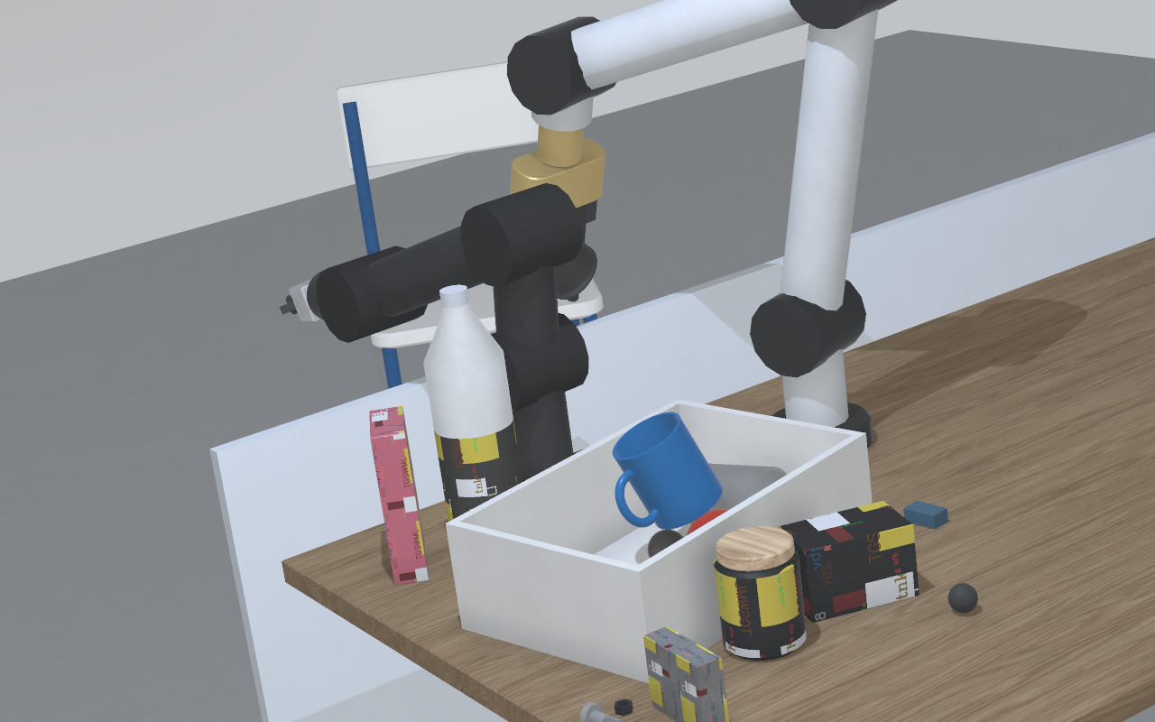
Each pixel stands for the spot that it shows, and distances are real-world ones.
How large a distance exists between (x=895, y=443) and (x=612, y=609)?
0.621 m

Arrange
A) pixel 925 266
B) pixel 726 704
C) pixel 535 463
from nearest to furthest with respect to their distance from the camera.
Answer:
pixel 726 704 < pixel 535 463 < pixel 925 266

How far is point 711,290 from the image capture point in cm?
291.1

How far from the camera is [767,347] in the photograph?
2.550 metres

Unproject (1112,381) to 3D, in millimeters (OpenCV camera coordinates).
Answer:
(664, 25, 2698)

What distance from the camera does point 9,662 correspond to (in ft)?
13.013

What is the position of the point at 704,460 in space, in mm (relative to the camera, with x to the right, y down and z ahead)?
(133, 105, 2283)

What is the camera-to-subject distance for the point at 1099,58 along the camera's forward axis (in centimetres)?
748.9

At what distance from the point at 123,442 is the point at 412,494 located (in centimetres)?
280.2

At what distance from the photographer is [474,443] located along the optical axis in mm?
2353

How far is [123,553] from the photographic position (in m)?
4.389

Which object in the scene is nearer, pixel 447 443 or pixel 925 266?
pixel 447 443

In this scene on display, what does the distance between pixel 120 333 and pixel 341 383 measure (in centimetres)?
92.0

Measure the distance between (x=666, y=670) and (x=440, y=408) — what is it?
47.5 centimetres

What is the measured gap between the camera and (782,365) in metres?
2.546

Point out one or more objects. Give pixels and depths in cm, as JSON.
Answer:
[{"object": "box", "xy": [854, 560], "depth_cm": 217.0}, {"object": "bottle", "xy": [470, 407], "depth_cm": 234.0}]

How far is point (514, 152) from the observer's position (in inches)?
285.59

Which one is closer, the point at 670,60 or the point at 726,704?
the point at 726,704
